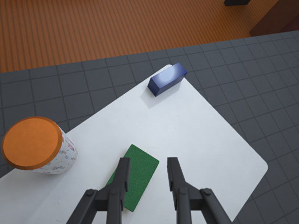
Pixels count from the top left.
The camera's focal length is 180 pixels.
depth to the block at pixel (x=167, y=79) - 15.2 in
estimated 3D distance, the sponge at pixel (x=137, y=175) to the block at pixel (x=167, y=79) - 8.1 in
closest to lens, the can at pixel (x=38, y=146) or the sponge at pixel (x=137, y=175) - the can
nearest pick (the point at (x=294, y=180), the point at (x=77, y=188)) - the point at (x=77, y=188)
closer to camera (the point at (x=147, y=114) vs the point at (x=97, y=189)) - the point at (x=97, y=189)
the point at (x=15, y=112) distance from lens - 13.3 in
